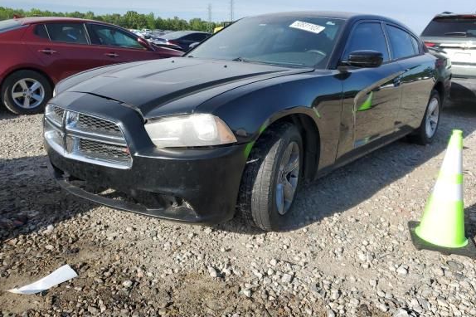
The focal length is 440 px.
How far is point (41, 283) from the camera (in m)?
2.383
